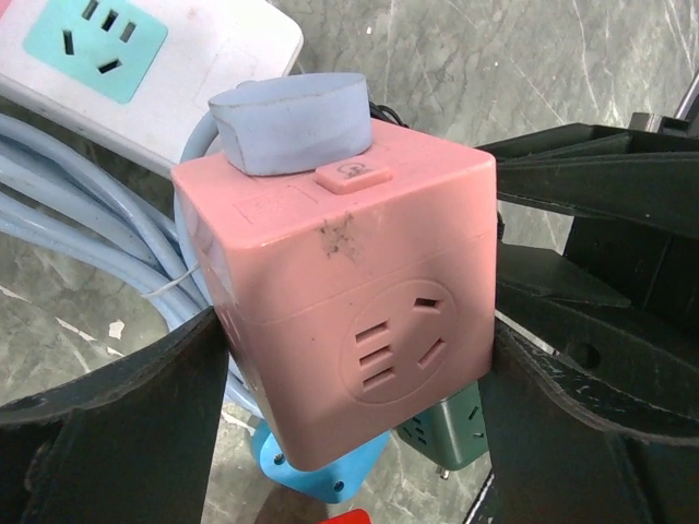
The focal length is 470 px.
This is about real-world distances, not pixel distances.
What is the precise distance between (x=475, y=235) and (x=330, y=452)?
5.8cm

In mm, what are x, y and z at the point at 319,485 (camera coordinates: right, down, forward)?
(-15, 117, 246)

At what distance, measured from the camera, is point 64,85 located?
6.71 inches

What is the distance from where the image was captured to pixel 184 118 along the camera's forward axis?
0.184 m

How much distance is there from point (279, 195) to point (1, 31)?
5.48 inches

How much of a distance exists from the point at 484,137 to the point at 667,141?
0.175m

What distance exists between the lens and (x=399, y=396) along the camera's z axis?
0.108 meters

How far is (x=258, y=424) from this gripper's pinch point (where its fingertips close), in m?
0.128

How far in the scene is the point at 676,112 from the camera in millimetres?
406

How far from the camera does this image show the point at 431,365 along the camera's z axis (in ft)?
0.359

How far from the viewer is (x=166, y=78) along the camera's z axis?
181mm

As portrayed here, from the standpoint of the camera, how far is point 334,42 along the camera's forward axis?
0.835 feet

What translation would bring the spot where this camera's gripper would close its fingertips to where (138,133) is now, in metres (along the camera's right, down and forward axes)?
(-0.081, -0.066, 0.029)

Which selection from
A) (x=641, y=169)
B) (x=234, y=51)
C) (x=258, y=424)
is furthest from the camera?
(x=258, y=424)

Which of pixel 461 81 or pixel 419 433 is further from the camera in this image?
pixel 461 81

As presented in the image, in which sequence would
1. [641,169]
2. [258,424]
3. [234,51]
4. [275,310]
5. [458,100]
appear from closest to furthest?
[275,310], [641,169], [234,51], [258,424], [458,100]

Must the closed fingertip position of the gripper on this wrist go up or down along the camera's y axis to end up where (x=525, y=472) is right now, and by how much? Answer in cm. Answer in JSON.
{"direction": "down", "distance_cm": 2.4}

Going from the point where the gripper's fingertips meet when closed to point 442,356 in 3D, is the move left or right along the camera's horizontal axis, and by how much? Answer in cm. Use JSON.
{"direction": "right", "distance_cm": 1.9}

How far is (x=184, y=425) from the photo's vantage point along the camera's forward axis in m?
0.105

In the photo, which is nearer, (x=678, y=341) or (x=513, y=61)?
(x=678, y=341)

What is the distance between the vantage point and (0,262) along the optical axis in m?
0.195

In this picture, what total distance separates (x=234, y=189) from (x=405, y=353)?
5.1 centimetres

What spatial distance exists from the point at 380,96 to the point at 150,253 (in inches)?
6.00

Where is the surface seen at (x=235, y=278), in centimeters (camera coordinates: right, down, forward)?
(-2.0, 0.3, 8.3)

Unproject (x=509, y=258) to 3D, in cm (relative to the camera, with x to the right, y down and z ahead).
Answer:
(5.7, -0.1, 16.5)

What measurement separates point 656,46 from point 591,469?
1.482 ft
